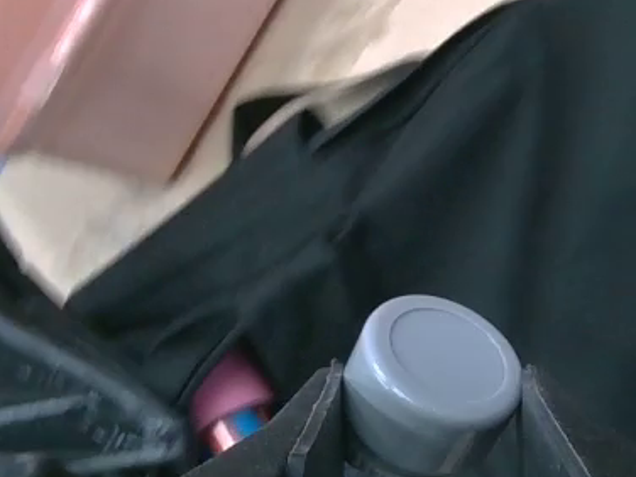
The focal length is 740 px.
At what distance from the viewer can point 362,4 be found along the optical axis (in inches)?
16.37

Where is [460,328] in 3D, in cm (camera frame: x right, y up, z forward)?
(2.6, -1.6, 13.2)

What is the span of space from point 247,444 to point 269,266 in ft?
0.66

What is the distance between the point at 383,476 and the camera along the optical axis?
12.9cm

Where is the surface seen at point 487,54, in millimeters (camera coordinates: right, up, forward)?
(69, 75, 289)

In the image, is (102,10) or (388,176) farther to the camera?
(102,10)

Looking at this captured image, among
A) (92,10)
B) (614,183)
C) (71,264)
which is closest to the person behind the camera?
(614,183)

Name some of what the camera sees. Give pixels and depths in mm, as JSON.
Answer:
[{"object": "grey cap", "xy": [427, 393], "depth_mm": 118}]

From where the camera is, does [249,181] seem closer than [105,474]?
No

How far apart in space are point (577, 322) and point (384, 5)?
8.98 inches

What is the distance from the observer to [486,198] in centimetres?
28.6

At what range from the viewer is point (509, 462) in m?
0.26

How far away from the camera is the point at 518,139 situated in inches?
10.96

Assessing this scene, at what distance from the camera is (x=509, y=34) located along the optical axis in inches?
11.24

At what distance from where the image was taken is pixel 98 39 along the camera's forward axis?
397 mm

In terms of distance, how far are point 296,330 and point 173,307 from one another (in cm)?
6.8

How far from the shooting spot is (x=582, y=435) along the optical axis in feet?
0.31

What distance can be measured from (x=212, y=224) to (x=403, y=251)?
0.286 ft
